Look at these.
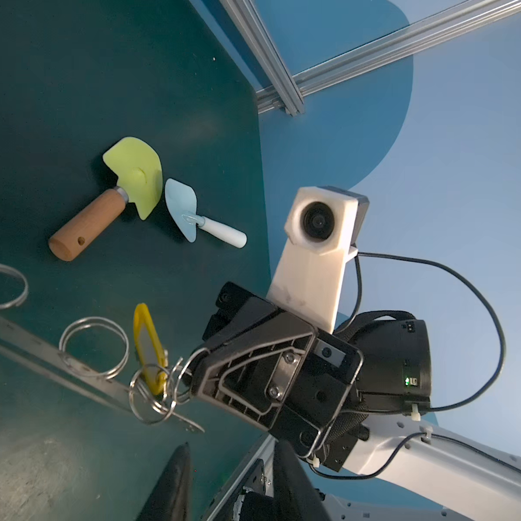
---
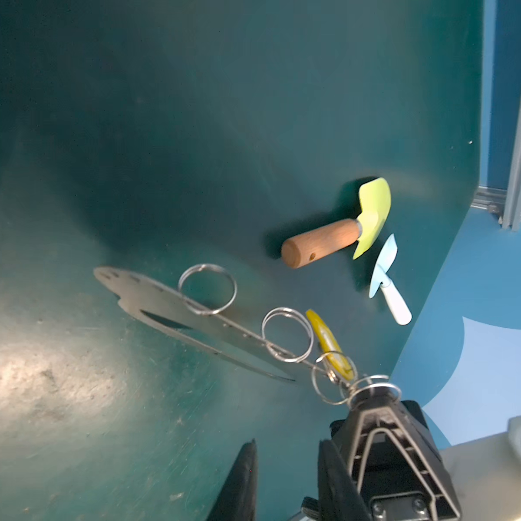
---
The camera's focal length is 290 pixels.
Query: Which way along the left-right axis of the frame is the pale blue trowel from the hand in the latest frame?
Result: right
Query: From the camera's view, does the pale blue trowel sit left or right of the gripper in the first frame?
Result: left
